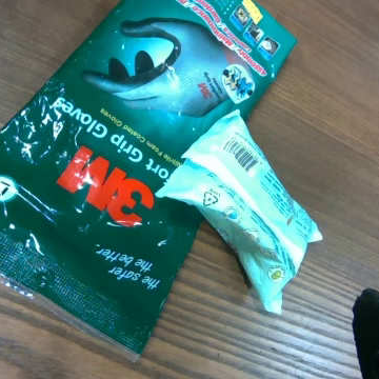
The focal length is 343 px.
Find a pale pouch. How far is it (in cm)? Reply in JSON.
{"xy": [249, 205], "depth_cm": 21.6}
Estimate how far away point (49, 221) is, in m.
0.20
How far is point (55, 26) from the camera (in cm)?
24.2
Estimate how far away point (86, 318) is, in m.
0.20
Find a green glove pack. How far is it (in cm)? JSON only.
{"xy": [114, 169], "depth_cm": 21.8}
